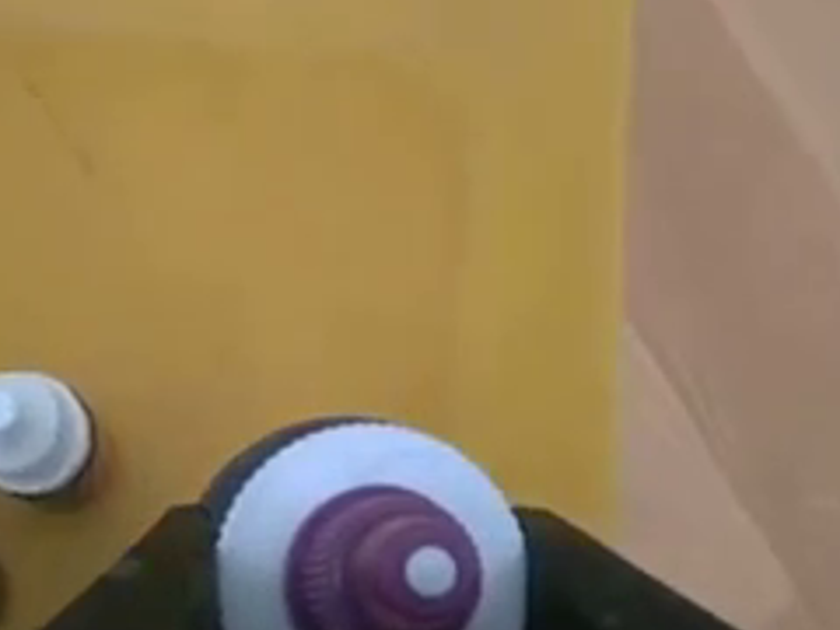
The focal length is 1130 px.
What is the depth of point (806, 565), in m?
0.20
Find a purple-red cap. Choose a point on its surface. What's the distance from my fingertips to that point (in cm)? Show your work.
Where the fingertips would meet: pixel (379, 587), depth ≈ 10.9 cm
Purple-red cap: pixel (386, 572), depth ≈ 8.6 cm
Ahead = object depth − fingertip depth = 8.6 − 10.9 = -2.3 cm
Right of the fingertips ≈ -0.2 cm
Down from the fingertips ≈ -0.5 cm
Distance = √(ahead² + right² + down²) = √((-2.3)² + (-0.2)² + (-0.5)²) = 2.4 cm
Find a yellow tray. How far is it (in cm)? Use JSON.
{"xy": [138, 113], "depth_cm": 20.9}
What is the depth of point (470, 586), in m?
0.09
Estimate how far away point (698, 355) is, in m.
0.20
